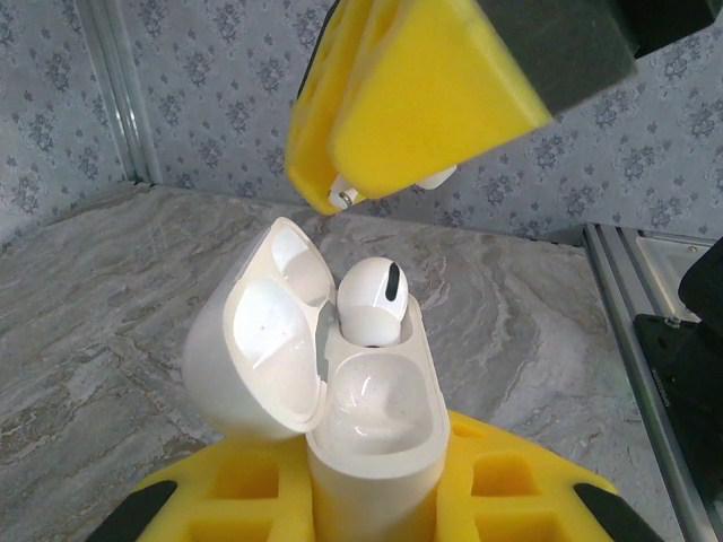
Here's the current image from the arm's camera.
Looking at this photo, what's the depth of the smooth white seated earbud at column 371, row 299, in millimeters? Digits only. 77
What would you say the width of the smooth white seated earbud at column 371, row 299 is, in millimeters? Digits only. 13
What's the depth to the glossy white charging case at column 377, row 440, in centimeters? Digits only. 6.2
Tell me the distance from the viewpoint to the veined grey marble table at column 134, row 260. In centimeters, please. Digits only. 52.5
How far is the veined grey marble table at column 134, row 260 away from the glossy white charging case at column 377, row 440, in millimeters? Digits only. 538
